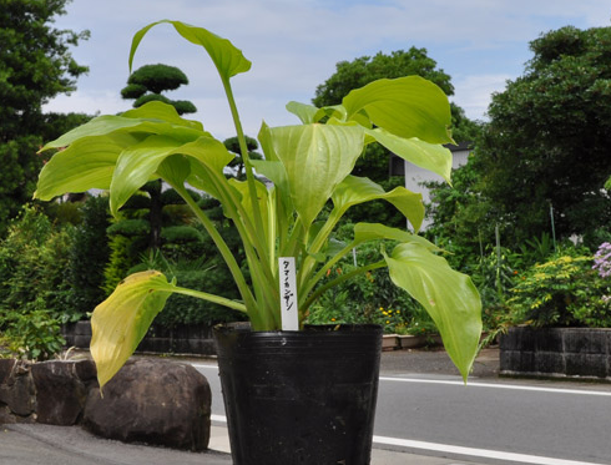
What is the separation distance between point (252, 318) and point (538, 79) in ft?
51.1

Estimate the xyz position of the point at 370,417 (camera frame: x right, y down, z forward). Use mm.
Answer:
(208, 587, 2850)

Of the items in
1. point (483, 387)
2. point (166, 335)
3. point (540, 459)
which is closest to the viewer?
point (540, 459)

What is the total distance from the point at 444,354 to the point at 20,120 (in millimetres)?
20345

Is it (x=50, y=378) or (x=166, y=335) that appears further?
(x=166, y=335)

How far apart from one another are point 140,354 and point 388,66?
29062 mm

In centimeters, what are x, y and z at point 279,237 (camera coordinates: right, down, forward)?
(-9, 2, 299)

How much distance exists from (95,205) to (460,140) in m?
15.0

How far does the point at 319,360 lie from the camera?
2676 millimetres

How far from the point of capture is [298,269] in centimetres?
295

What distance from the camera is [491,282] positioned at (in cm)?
1486

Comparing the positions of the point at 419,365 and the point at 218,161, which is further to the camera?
the point at 419,365

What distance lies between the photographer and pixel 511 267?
15.4 meters

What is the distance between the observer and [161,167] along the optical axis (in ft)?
9.42

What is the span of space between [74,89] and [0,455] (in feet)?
88.0

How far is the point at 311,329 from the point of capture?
2923mm

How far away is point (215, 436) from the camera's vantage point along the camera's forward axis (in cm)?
719

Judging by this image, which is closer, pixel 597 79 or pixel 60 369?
pixel 60 369

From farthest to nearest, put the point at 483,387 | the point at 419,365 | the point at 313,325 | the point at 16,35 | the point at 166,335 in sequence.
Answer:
the point at 16,35 > the point at 166,335 > the point at 419,365 > the point at 483,387 > the point at 313,325

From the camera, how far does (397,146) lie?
262 cm

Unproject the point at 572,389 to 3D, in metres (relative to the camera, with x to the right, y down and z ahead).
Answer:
(2.83, 1.66, 9.51)

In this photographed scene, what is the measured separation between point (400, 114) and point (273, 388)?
956 mm

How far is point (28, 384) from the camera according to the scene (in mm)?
7260
